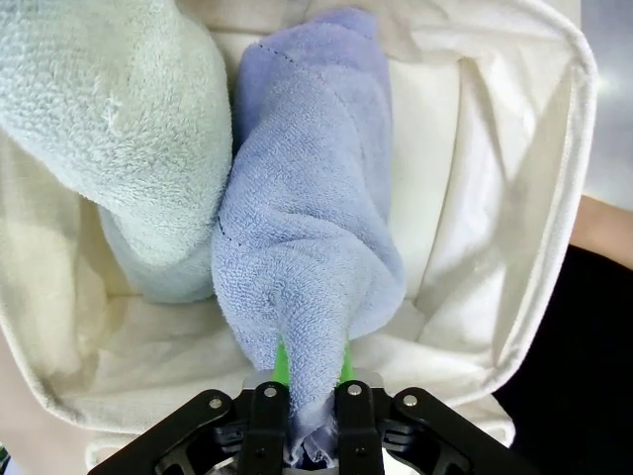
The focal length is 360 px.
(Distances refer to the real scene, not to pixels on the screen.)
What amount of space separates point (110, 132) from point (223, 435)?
9.0 centimetres

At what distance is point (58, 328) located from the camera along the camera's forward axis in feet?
0.486

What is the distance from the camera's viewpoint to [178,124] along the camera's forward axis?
106 millimetres

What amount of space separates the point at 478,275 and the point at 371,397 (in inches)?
6.65

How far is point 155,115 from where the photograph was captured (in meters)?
0.093

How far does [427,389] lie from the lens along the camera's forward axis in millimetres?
194

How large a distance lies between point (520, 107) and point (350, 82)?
0.356ft

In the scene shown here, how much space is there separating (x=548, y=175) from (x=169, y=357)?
0.250m

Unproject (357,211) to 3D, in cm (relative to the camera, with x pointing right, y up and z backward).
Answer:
(1.6, 1.3, -14.4)

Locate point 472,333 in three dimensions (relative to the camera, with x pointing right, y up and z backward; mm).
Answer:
(104, -60, -220)

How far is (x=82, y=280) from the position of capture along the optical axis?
0.626 ft

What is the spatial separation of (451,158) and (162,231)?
0.203 meters

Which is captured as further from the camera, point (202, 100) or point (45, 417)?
point (45, 417)

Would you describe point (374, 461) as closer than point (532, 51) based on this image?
Yes

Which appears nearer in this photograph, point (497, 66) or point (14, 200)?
point (14, 200)

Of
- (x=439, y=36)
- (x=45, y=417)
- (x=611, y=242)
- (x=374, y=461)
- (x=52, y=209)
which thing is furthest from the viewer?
(x=45, y=417)

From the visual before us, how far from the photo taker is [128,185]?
10.5 cm

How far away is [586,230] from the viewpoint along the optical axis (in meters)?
0.280

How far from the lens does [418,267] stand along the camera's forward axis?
0.278 meters

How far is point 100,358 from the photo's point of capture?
0.182 meters

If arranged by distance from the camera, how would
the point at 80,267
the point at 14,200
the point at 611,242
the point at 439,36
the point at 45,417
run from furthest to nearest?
the point at 45,417, the point at 611,242, the point at 80,267, the point at 439,36, the point at 14,200

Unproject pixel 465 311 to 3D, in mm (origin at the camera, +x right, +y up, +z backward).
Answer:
(101, -45, -229)
